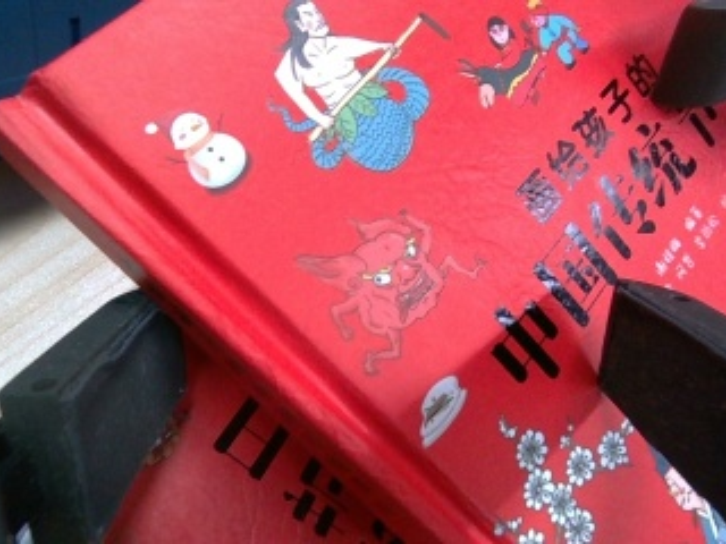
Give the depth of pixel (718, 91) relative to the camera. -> 11.1 cm
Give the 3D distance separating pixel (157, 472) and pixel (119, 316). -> 2.9 cm
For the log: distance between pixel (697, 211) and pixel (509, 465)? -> 7.3 cm
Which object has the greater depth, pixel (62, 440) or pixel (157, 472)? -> Pixel (157, 472)
